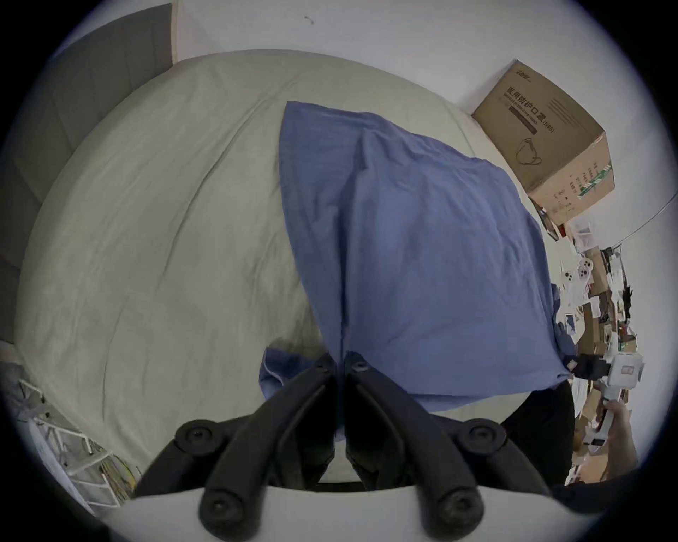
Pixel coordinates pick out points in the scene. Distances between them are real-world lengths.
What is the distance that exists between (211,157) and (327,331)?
0.24m

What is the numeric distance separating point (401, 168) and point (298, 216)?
6.98 inches

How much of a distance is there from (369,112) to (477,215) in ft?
0.93

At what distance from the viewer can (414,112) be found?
392 mm

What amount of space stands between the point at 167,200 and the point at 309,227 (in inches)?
6.36

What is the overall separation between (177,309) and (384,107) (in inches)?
20.38

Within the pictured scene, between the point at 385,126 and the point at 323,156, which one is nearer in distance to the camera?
the point at 323,156

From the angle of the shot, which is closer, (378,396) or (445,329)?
(378,396)

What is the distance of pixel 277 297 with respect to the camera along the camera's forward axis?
6.24 inches

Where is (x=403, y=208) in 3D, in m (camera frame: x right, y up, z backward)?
(0.078, 0.078, -0.232)

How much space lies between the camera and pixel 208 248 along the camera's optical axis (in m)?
0.15

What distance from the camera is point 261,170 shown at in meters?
0.20

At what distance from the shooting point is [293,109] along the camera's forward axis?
0.818 feet

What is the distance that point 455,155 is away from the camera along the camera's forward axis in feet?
1.10

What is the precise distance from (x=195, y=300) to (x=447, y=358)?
0.25 meters

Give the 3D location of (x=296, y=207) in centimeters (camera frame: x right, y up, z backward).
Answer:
(-4.2, 6.4, -19.1)

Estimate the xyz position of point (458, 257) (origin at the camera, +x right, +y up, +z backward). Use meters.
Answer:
(0.158, 0.019, -0.238)

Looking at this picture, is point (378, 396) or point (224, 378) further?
point (224, 378)

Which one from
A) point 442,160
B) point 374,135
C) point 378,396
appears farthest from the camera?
point 442,160

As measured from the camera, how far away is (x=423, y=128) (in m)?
0.36

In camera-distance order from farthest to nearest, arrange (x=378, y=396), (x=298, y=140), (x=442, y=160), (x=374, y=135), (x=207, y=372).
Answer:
1. (x=442, y=160)
2. (x=374, y=135)
3. (x=298, y=140)
4. (x=207, y=372)
5. (x=378, y=396)

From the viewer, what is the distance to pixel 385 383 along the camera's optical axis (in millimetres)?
75

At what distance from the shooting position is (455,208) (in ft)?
0.88
